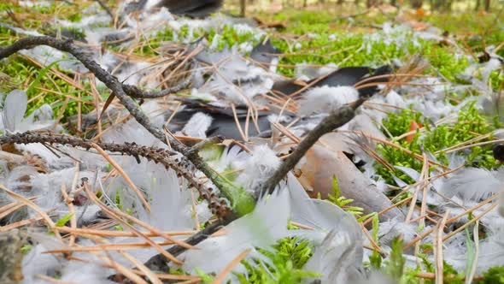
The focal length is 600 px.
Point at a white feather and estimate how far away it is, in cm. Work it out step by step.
Location: (326, 99)
Endpoints: (299, 107), (357, 91)
Size in pixels = √((357 - 299)² + (107 - 91)²) = 60 px
Physical size ≈ 4.5 cm
Distance = focal length · physical size / size in pixels = 600 · 4.5 / 60 = 45.0 cm
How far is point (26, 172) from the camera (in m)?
0.295
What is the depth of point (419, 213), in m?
0.316
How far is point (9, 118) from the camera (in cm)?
32.1
